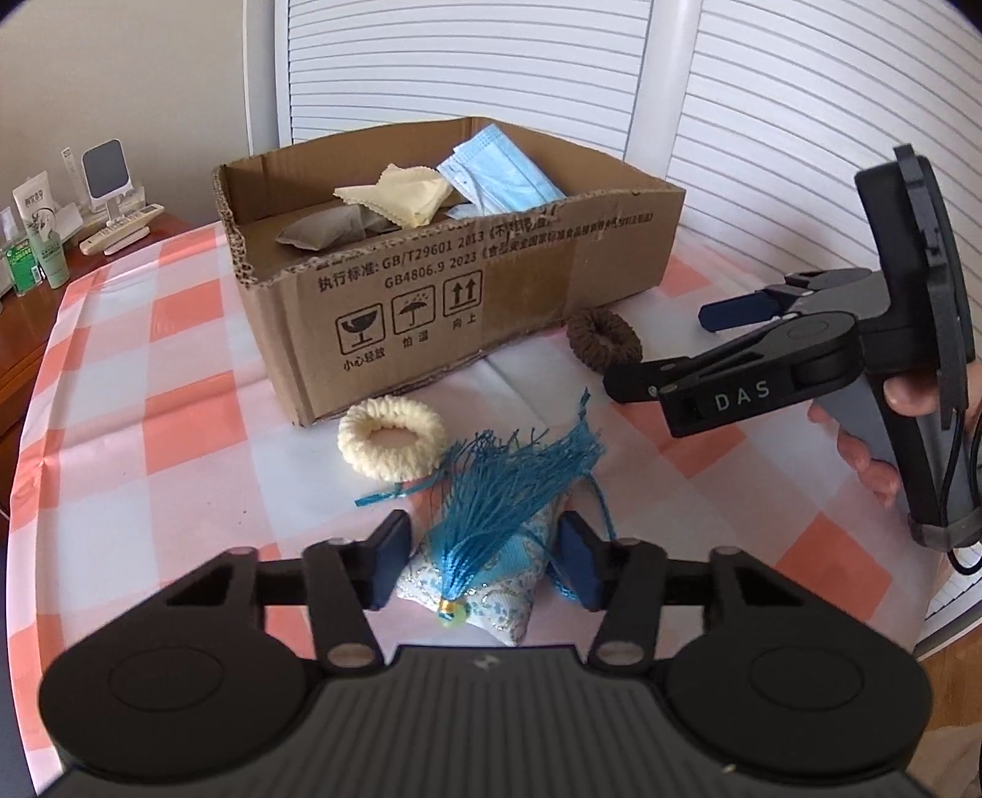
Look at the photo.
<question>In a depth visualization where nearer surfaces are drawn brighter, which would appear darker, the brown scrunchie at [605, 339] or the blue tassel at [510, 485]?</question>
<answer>the brown scrunchie</answer>
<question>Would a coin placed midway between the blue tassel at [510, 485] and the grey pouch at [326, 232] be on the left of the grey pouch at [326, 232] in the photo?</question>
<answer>no</answer>
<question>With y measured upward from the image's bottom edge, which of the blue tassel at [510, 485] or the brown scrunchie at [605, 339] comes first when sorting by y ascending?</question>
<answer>the blue tassel</answer>
